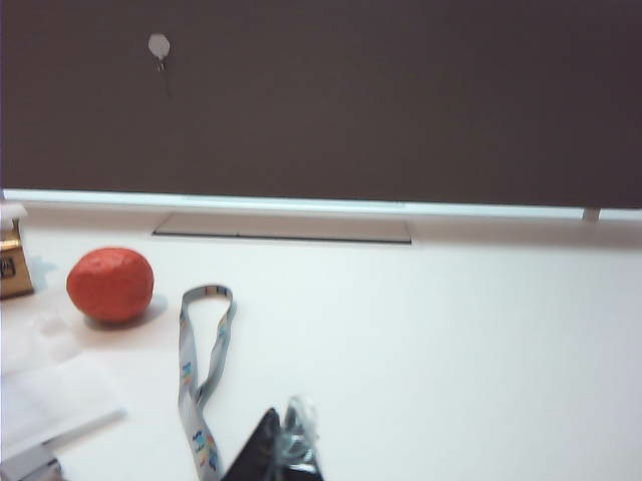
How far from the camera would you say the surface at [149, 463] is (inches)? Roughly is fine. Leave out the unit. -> 11
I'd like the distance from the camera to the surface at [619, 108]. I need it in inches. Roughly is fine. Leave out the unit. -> 26
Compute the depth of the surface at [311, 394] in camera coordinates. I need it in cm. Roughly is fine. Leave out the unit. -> 35
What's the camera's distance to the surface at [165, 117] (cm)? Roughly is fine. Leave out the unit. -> 70
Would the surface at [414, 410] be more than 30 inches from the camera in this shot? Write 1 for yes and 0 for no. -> 0
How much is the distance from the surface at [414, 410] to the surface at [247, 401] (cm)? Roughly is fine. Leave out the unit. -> 13
